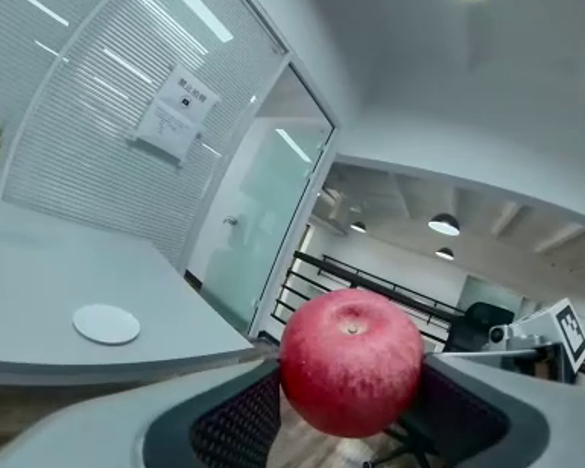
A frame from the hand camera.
which nearer the surface at (549, 230) or the apple at (350, 360): The apple at (350, 360).
the surface at (233, 78) camera depth: 1.41 meters.
distance from the surface at (442, 249) to the apple at (350, 360): 6.61 meters.
the surface at (266, 292) z distance from camera: 2.32 meters.
camera range to the surface at (354, 120): 2.43 meters.
nearer item, the surface at (441, 380) vs the surface at (442, 249): The surface at (441, 380).
